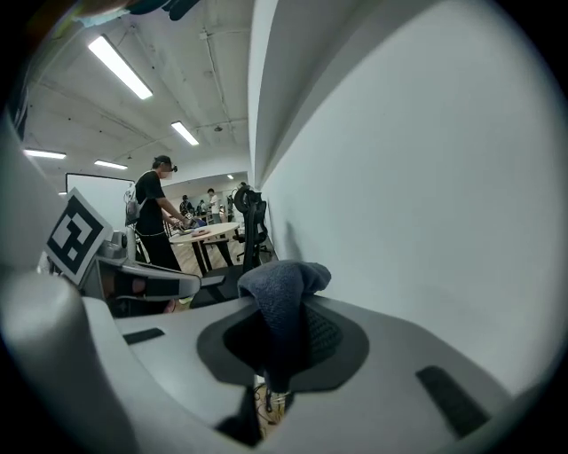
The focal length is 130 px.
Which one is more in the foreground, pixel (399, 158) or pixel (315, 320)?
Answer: Pixel (315, 320), by the look of it.
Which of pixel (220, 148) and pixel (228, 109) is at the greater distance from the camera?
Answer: That would be pixel (220, 148).
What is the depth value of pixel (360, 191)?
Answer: Pixel (360, 191) sits about 28.0 cm away.
